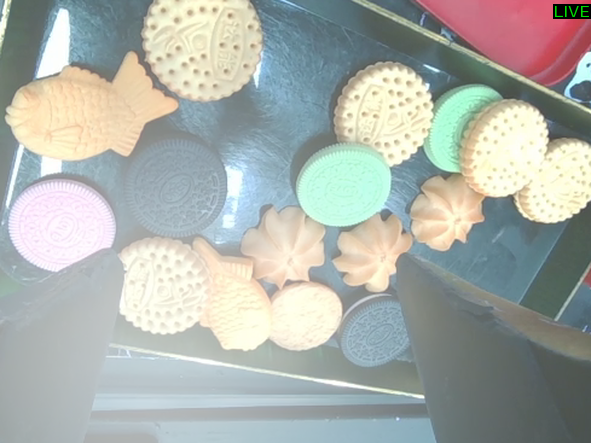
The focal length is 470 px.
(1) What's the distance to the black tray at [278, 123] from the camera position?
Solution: 214 mm.
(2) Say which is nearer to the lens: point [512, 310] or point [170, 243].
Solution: Point [512, 310].
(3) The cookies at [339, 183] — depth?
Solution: 215 mm.
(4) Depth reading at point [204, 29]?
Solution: 177 mm.
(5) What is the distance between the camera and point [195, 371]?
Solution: 271 mm.
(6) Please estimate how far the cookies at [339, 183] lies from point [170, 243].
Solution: 80 mm.
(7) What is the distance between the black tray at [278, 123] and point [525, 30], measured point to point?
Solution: 130 mm.
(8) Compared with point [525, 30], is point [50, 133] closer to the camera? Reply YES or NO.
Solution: YES.
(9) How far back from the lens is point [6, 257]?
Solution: 206 mm.
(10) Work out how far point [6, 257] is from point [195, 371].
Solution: 120 mm.
